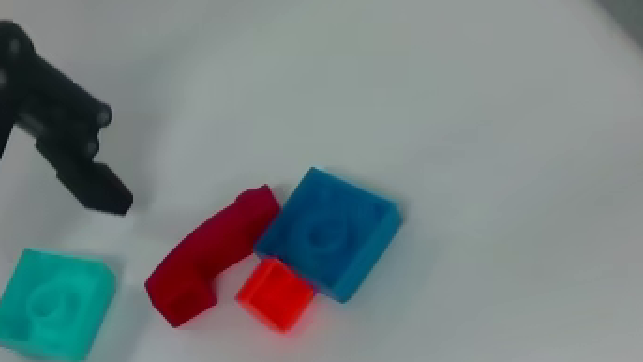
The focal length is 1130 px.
* **width across the teal block:** 34 mm
* **camera depth of the teal block:** 356 mm
